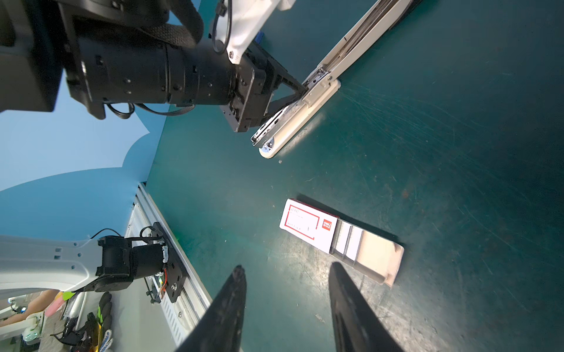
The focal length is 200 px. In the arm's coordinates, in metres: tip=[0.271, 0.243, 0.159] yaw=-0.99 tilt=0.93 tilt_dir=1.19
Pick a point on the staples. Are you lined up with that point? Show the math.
Staples: pixel (347, 243)
Going straight down, the gripper lands at: (366, 242)
Error right in the image ≈ -0.019 m
Error up in the image ≈ -0.003 m
Image right, in the arm's axes = (cos(yaw), sin(yaw)) = (cos(-0.99), sin(-0.99)) = (0.549, -0.836)
Image up, in the arm's axes = (-sin(yaw), cos(yaw)) = (0.836, 0.549)
Move = error right * image right + error up * image up = -0.019 * (0.549, -0.836) + (-0.003) * (0.836, 0.549) = (-0.013, 0.014) m
New position = tip + move = (0.271, 0.243) + (-0.013, 0.014) = (0.258, 0.257) m
Length of the move = sqrt((-0.013)^2 + 0.014^2) = 0.019 m
Lined up (within 0.02 m)? 0.019 < 0.02, so yes
